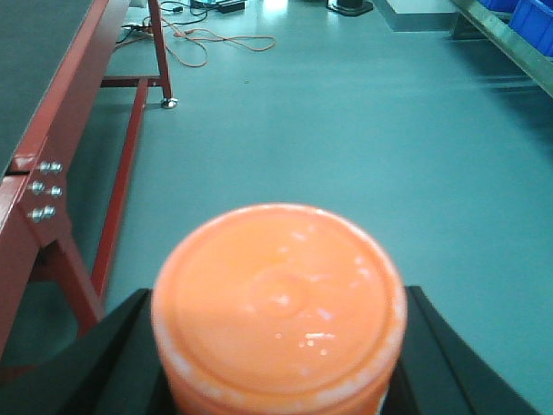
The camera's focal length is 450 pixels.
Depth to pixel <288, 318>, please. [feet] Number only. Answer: 0.3
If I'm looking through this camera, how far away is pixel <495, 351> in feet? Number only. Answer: 4.2
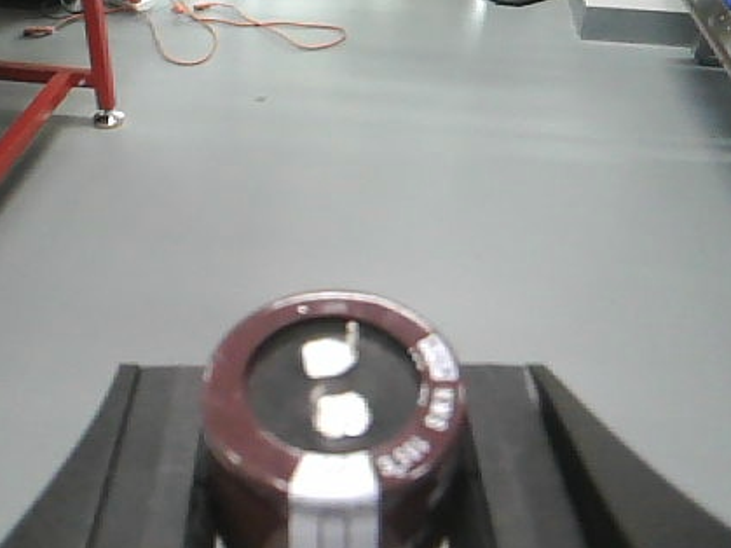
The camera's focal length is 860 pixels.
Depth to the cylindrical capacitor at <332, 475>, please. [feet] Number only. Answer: 0.3
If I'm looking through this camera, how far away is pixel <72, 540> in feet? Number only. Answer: 0.3
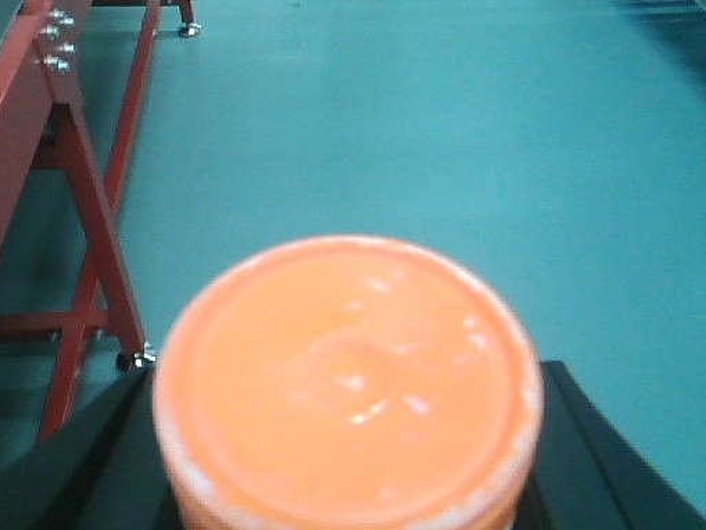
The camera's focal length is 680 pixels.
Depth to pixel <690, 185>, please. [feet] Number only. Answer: 6.0
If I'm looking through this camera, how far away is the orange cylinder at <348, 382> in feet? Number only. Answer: 0.3
